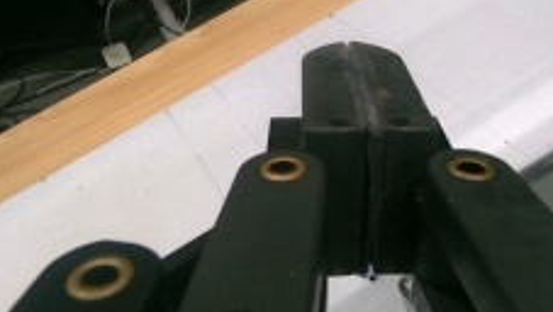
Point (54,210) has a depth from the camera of 29.2 centimetres.
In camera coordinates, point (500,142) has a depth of 23.5 centimetres.
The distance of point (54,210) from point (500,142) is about 22.9 centimetres.
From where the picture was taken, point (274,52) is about 32.9 centimetres away.
